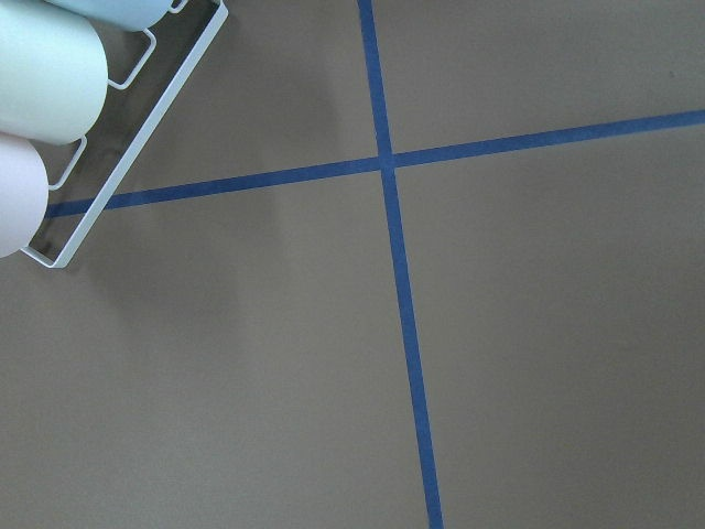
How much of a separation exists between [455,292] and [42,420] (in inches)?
12.59

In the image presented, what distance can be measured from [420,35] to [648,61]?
161 millimetres

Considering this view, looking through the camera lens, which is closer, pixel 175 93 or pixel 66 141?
pixel 66 141

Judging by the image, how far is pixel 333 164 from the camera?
371 mm

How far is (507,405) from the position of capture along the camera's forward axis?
36.2 cm

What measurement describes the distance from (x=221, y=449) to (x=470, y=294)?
0.695 ft

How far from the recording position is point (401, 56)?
369 millimetres

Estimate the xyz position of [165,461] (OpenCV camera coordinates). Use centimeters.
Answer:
(-13.7, 14.2, 37.5)

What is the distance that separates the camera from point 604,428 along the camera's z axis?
0.36m

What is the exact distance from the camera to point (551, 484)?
14.17 inches

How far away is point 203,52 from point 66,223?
16.2cm

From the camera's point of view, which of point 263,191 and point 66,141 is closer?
point 66,141

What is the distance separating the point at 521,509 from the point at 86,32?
0.41 meters

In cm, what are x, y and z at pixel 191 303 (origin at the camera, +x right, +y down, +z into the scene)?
(-11.9, 2.6, 37.6)

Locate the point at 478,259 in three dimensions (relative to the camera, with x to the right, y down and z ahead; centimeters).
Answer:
(8.9, -0.6, 36.4)

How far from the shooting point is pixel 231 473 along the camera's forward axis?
1.223 ft

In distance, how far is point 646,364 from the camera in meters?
0.36

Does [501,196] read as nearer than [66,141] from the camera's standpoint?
No

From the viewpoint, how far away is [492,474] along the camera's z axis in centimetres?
36.2

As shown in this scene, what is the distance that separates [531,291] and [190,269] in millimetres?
246

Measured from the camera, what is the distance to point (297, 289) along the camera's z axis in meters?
0.37
